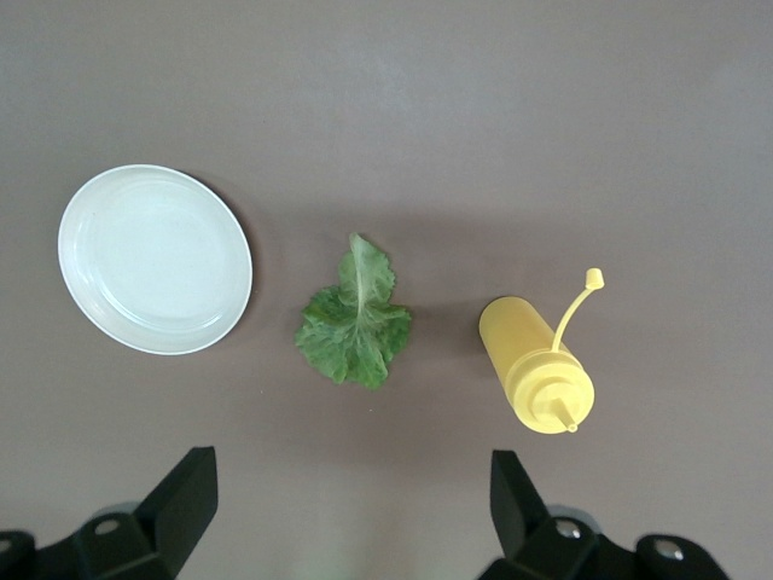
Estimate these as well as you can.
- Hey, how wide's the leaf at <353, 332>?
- 10.9 centimetres.
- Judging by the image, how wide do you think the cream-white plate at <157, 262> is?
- 20.0 centimetres.
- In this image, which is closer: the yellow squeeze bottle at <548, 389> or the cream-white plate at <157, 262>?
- The yellow squeeze bottle.
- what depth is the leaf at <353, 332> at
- 49.5 centimetres.
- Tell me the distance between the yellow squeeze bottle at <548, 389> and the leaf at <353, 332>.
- 22.0 centimetres.
